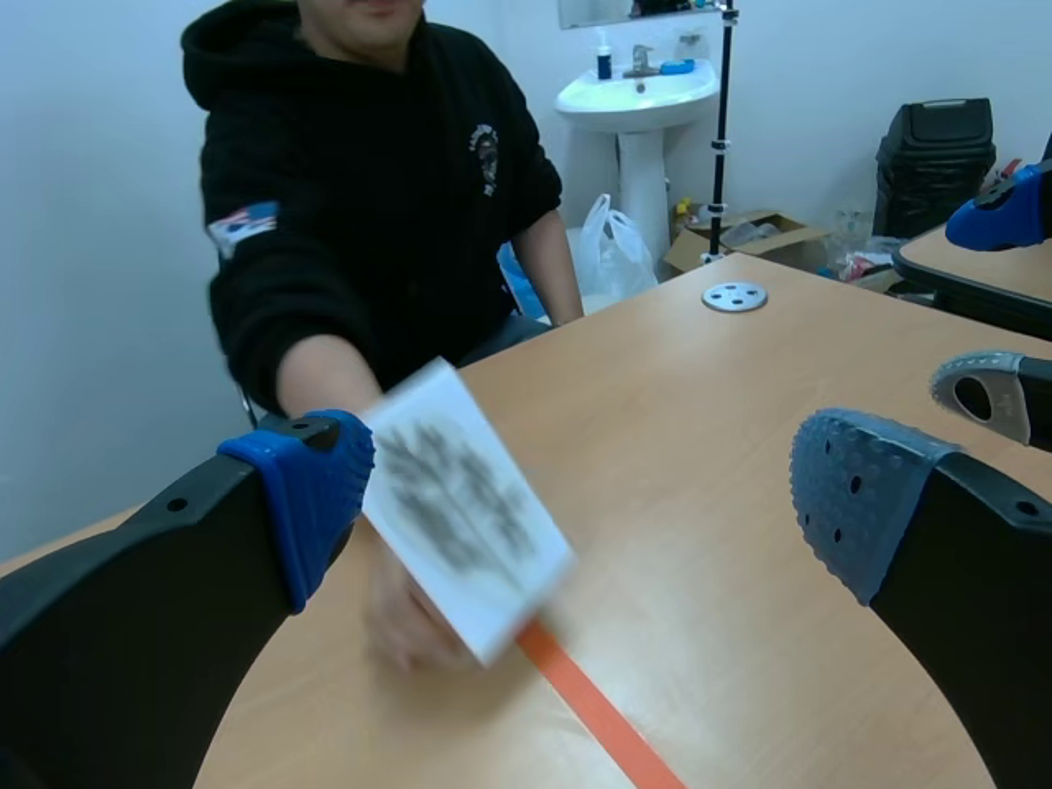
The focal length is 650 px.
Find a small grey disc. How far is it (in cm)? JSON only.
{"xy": [732, 296], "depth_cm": 79.4}
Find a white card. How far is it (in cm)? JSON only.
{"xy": [451, 502], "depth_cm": 37.0}
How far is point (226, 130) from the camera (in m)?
0.658
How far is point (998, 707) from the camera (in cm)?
8.3
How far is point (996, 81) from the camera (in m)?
2.023
